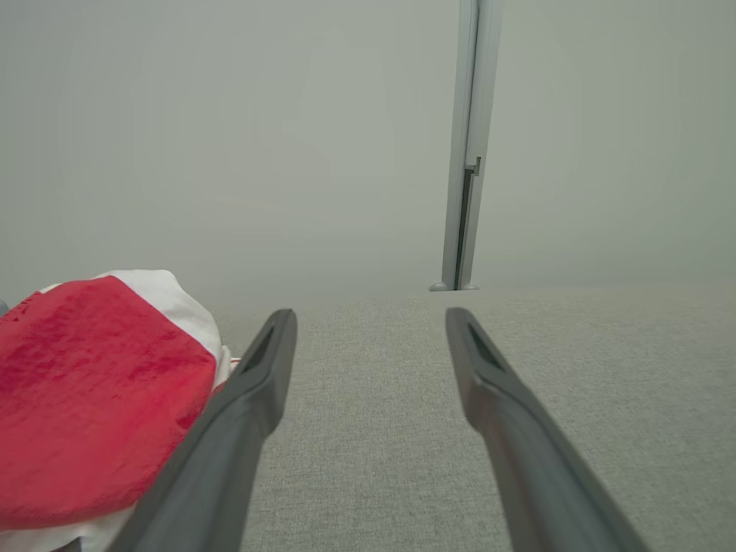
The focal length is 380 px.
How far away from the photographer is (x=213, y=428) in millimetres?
67

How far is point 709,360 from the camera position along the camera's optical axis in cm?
32.1

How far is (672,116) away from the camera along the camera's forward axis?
0.680 m

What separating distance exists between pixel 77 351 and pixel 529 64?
0.743 metres

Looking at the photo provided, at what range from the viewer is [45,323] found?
0.685ft

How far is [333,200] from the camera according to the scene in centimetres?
73.6

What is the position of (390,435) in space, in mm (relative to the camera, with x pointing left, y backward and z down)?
(-16, -257, 111)

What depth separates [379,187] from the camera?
73.1 cm

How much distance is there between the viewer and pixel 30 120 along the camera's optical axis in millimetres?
653

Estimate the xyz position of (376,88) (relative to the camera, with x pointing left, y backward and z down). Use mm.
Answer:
(-16, -665, -326)

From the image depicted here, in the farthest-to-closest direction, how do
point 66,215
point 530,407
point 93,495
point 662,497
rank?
1. point 66,215
2. point 662,497
3. point 93,495
4. point 530,407

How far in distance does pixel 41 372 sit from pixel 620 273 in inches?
37.56

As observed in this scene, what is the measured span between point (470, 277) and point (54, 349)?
716 mm

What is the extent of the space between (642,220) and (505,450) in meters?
0.896

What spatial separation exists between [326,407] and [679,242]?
2.888ft

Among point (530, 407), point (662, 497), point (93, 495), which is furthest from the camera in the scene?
point (662, 497)

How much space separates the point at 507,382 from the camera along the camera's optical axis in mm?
74

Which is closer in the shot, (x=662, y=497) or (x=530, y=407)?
(x=530, y=407)

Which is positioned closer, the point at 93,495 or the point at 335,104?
the point at 93,495

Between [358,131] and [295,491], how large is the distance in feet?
2.005

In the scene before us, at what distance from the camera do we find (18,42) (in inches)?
23.86

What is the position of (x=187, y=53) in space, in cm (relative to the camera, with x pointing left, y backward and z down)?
(29.5, -63.0, -36.6)
